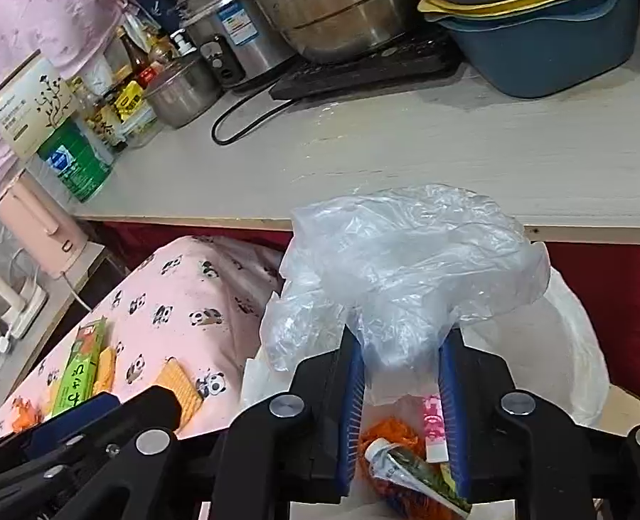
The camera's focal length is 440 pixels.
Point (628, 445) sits 6.0 cm from the camera.
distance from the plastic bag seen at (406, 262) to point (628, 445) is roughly 7.7 cm
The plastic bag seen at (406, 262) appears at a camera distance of 12.2 cm.
